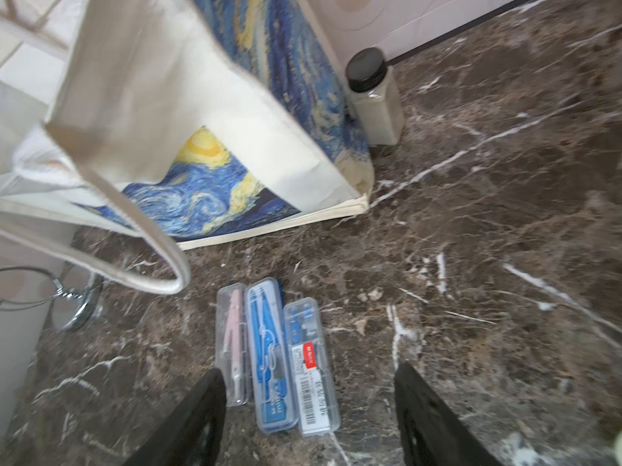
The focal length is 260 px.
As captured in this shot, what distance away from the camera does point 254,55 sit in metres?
0.146

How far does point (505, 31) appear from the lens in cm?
32.4

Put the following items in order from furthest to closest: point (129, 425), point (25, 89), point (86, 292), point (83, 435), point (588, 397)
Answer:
1. point (86, 292)
2. point (83, 435)
3. point (129, 425)
4. point (25, 89)
5. point (588, 397)

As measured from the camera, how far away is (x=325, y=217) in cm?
34.3

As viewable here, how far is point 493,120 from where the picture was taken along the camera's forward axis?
0.295 metres

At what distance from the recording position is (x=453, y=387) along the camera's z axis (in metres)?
0.234

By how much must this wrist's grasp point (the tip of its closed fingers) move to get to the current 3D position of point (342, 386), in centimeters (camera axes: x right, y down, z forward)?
(3.3, 10.0, 18.0)

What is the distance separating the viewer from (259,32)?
0.151 m

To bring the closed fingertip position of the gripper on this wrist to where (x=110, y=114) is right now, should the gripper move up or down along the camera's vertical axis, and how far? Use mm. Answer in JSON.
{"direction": "up", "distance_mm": 107}

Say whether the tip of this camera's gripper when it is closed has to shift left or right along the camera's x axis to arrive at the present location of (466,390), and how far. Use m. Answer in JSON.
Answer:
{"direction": "right", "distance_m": 0.136}

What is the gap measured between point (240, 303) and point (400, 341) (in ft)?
0.689

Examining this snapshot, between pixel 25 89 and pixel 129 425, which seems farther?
pixel 129 425

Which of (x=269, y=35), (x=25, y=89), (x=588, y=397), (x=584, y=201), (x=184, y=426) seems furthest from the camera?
(x=25, y=89)

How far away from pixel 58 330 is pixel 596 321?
0.884 meters

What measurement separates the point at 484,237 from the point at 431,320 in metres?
0.094

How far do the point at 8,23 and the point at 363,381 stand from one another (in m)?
0.458

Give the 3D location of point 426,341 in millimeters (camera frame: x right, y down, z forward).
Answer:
(112, 98, 254)

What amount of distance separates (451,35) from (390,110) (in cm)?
18.4

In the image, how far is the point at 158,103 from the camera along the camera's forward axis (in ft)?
0.490

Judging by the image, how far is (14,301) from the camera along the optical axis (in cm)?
62.3

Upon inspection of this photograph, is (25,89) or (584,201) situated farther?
(25,89)

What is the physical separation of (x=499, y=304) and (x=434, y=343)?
2.60 inches

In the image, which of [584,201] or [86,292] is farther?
[86,292]

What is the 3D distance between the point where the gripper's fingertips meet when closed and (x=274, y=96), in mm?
147

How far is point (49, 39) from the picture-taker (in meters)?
0.253

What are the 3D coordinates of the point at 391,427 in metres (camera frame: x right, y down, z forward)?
(0.075, 0.169, 0.244)

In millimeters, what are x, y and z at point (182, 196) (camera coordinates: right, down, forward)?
(-129, -34, 261)
